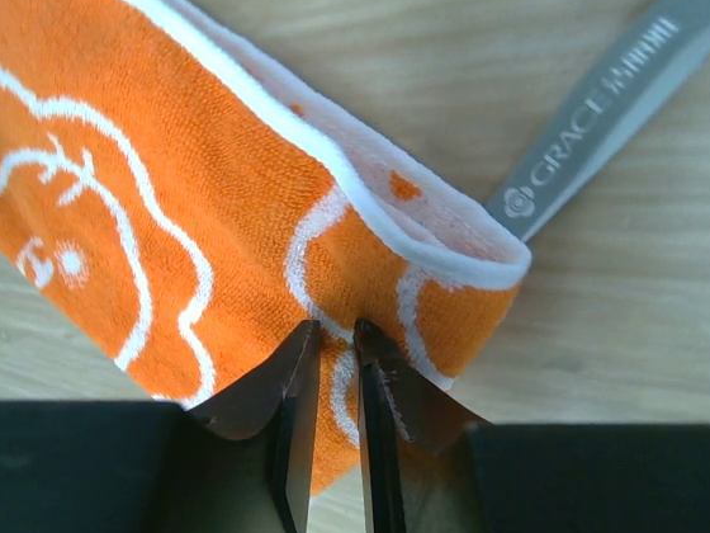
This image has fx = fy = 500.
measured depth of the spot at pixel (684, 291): 10.8 cm
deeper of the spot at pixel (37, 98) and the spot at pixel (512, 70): the spot at pixel (37, 98)
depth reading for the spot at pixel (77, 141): 16.2 cm
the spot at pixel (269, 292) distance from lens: 14.7 cm
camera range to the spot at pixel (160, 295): 17.5 cm
